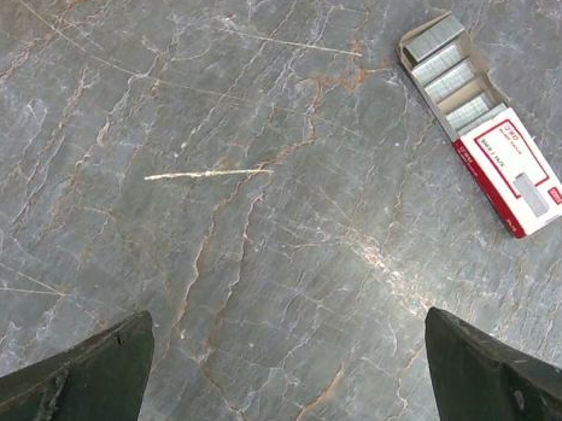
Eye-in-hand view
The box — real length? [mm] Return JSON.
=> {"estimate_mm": 137}
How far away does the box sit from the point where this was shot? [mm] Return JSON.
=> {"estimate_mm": 286}
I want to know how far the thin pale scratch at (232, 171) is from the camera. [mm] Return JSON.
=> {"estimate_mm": 264}
